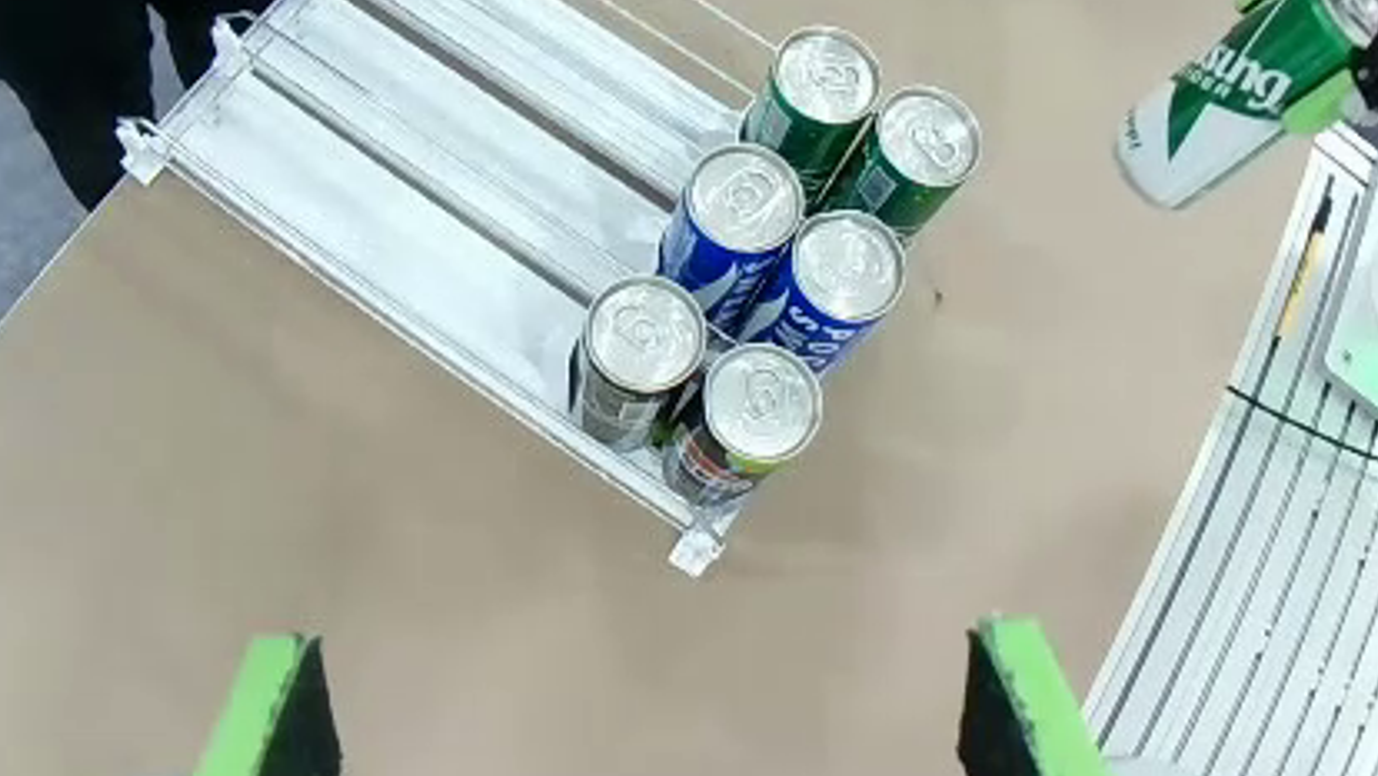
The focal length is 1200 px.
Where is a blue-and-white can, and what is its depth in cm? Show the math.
Position in the image: (737, 214)
Endpoints: (680, 202), (778, 259)
Size in the image = sqrt((778 - 680)^2 + (259 - 202)^2) = 113 px
Real size: about 4.8 cm
Distance from the camera = focal length * real size / size in the image = 1200 * 4.8 / 113 = 51.0 cm
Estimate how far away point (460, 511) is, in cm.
58.7
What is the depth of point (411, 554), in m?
0.576
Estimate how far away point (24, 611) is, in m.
0.532
